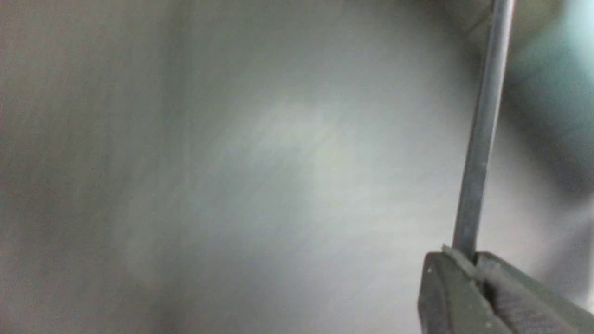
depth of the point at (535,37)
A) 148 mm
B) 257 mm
B
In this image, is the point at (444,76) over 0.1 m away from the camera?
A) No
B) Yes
B
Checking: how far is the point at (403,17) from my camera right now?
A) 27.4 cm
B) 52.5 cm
A
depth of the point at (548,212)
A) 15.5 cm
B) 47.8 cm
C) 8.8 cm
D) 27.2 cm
D
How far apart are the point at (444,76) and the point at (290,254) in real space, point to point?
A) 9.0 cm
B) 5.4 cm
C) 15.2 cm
C
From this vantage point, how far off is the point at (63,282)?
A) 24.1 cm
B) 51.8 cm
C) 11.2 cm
A
